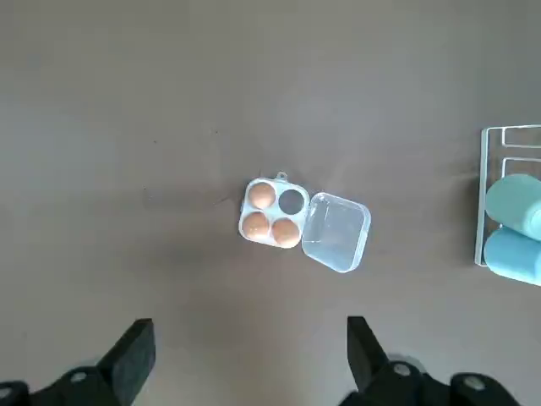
what sideways move puts the gripper in line with the brown egg @ 286,233 in metres?
Right 0.029 m

how far do the fingers have to go forward to get to the brown egg @ 286,233
Answer in metres.
0.335 m

